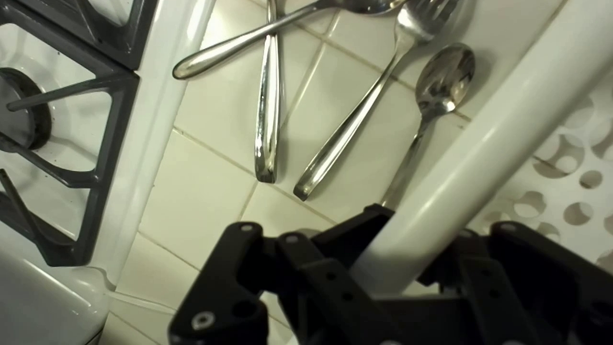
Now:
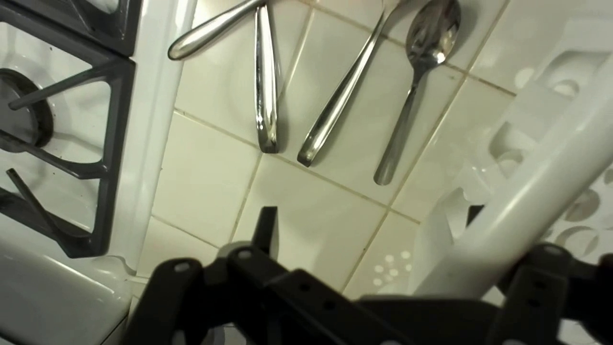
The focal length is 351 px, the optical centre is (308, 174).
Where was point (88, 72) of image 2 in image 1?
[90, 82]
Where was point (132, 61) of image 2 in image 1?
[136, 75]
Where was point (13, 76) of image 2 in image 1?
[16, 77]
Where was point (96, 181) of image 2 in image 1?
[87, 190]
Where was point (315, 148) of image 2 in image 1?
[313, 182]
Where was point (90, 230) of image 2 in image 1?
[74, 238]
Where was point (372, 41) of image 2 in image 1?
[382, 82]
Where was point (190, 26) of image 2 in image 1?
[198, 47]
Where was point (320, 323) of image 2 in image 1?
on the gripper
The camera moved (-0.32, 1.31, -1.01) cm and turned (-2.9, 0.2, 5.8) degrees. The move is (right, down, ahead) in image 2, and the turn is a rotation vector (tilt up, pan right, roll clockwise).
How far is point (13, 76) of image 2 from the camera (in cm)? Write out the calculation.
In image 1: (16, 77)
Lens distortion: small
Corrected for the turn = (16, 77) rotated by (2.9, -0.2, -5.8) degrees = (1, 88)
Shift in x = 1 − 13 = -12 px
Pixels from centre = 1 − 308 = -307 px
Depth = (focal length × move right − pixels from centre × move ahead) ÷ shift = (351 × (-0.32) − (-307) × (-1.01)) ÷ (-12) = (-112.32 − 310.07) ÷ (-12) = -422.39 ÷ (-12) = 35.2 cm
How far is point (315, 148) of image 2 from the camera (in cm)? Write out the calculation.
In image 1: (313, 182)
Lens distortion: small
Corrected for the turn = (313, 182) rotated by (2.9, -0.2, -5.8) degrees = (312, 164)
Shift in y = 164 − 148 = 16 px
Pixels from centre = 164 − 174 = -10 px
Depth = (focal length × move down − pixels from centre × move ahead) ÷ shift = (351 × 1.31 − (-10) × (-1.01)) ÷ 16 = (459.81 − 10.1) ÷ 16 = 449.71 ÷ 16 = 28.1 cm
